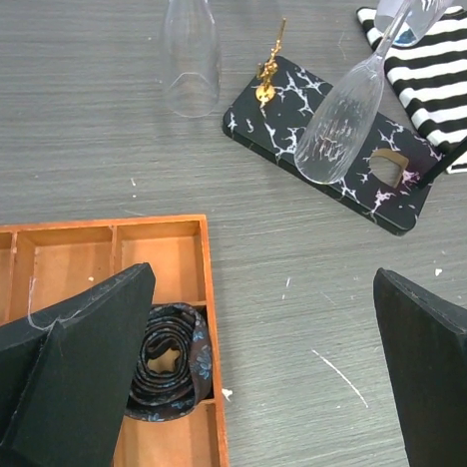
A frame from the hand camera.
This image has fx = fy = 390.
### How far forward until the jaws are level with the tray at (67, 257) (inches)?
Approximately 5.6 in

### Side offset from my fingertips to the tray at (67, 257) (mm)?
Left: 200 mm

